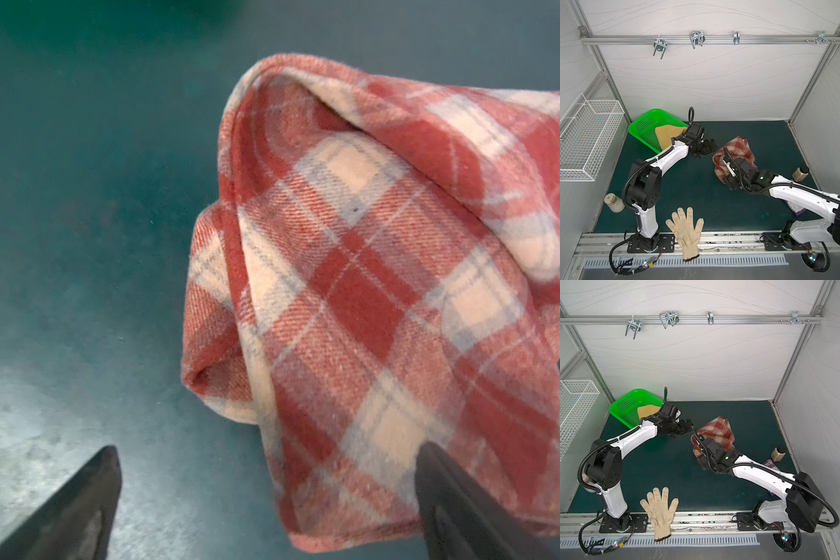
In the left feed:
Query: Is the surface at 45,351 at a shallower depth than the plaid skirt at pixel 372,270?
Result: No.
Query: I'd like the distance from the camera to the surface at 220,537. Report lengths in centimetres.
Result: 19.8 centimetres.
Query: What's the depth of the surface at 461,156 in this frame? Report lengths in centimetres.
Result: 14.8 centimetres.
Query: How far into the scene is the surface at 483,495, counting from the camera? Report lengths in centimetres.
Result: 7.7 centimetres.
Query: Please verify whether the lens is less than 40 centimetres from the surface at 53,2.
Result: Yes.
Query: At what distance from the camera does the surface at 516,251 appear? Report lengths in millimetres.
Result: 160 millimetres.
